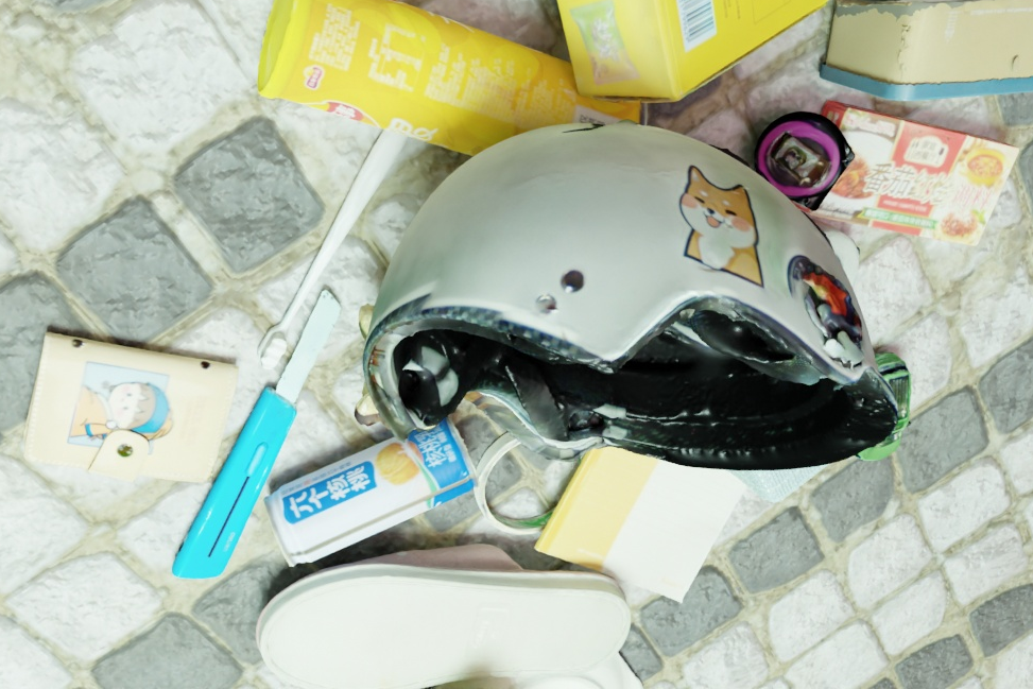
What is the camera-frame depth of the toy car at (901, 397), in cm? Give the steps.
Edges: (894, 353), (875, 461)
Real span across the view ≈ 8.5 cm
Apparent span = √((894 - 875)² + (461 - 353)²) = 110 px
Focal length ≈ 970 px
Depth = focal length · real span / apparent span = 970 · 8.5 / 110 = 75.0 cm
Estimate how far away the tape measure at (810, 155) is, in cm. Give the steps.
Edges: (766, 127), (838, 179)
Real span across the view ≈ 5.8 cm
Apparent span = √((838 - 766)² + (179 - 127)²) = 89 px
Depth = focal length · real span / apparent span = 970 · 5.8 / 89 = 63.2 cm
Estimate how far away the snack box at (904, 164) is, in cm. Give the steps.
Edges: (822, 114), (1016, 161)
Real span across the view ≈ 13.9 cm
Apparent span = √((1016 - 822)² + (161 - 114)²) = 200 px
Depth = focal length · real span / apparent span = 970 · 13.9 / 200 = 67.4 cm
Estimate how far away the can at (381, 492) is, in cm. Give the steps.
Edges: (275, 533), (467, 449)
Real span across the view ≈ 13.8 cm
Apparent span = √((467 - 275)² + (533 - 449)²) = 210 px
Depth = focal length · real span / apparent span = 970 · 13.8 / 210 = 63.7 cm
